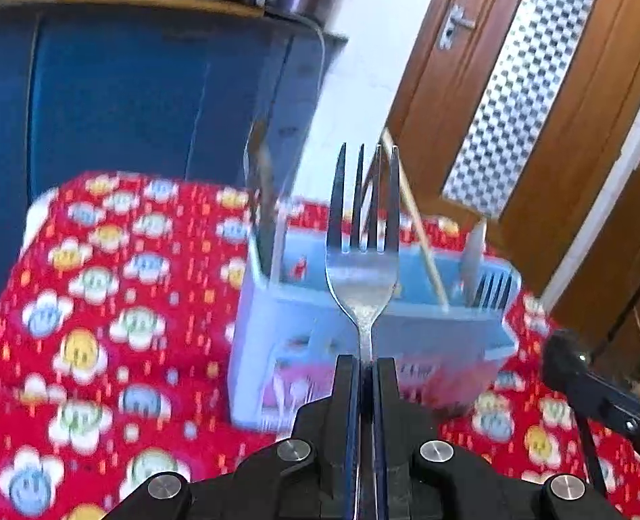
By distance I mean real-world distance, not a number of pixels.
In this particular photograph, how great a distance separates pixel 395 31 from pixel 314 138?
54.5 cm

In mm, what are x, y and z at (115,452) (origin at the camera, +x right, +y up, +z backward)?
(-118, -107, -198)

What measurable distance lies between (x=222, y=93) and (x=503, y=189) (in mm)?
1086

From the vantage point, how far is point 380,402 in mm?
96

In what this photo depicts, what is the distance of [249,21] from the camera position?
909 mm

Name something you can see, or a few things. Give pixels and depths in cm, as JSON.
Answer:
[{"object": "brown wooden door", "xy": [541, 34], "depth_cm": 118.5}, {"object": "red flower-print tablecloth", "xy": [61, 338], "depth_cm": 25.0}, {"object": "silver metal fork", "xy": [363, 271], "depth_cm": 13.6}]

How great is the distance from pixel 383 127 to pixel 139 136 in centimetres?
101.8

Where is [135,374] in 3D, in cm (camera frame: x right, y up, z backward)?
(-13.0, -7.8, -26.3)

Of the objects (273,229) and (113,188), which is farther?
(113,188)

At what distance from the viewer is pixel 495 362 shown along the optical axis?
0.855ft

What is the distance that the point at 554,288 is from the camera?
1.492m

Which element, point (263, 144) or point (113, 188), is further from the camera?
point (113, 188)

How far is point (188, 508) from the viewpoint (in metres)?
0.067

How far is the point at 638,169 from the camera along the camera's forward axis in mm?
1095

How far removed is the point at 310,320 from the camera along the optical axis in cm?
20.4

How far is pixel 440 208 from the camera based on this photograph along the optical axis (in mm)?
1595

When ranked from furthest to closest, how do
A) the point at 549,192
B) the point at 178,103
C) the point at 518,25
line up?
the point at 549,192
the point at 518,25
the point at 178,103

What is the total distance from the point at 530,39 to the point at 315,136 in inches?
36.72
